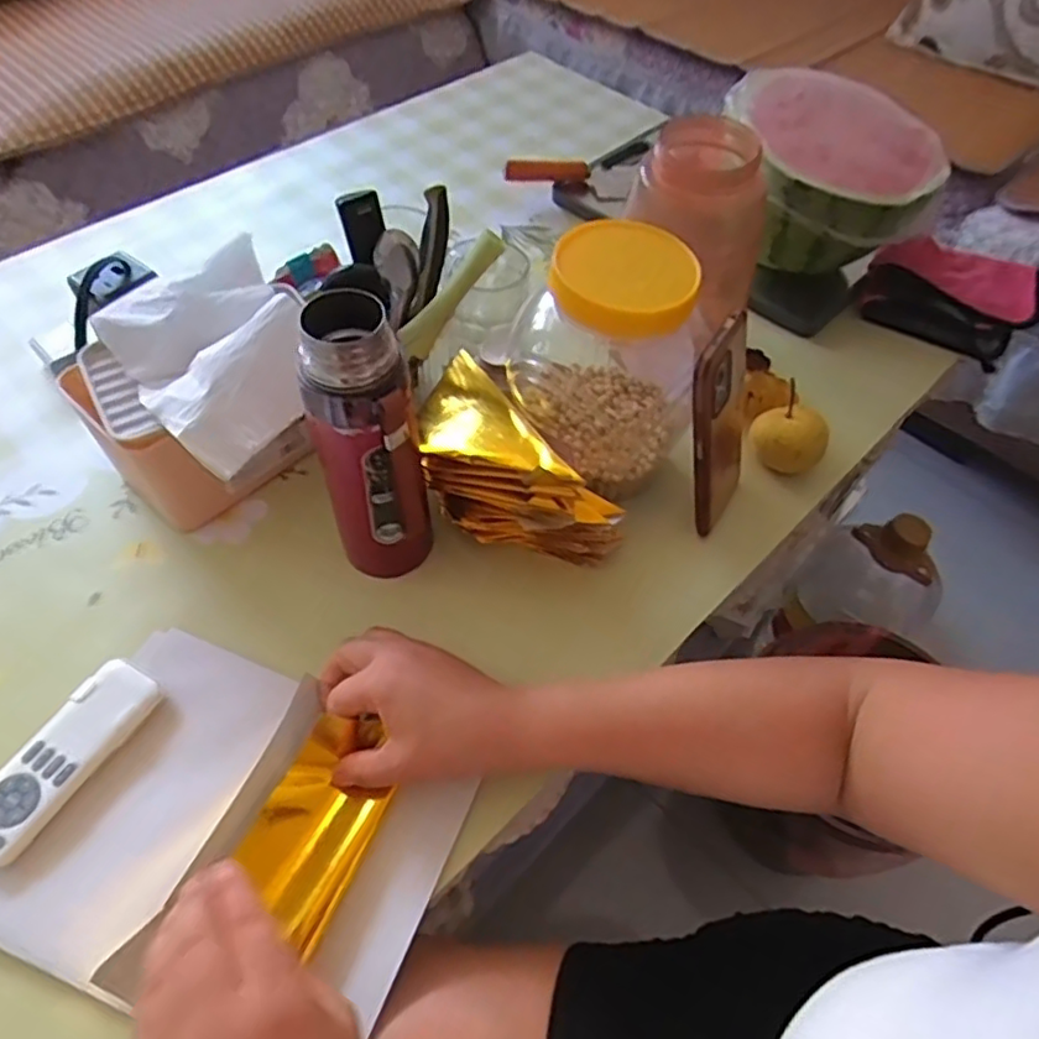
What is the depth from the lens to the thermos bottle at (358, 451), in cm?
46.8
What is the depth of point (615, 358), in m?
0.49
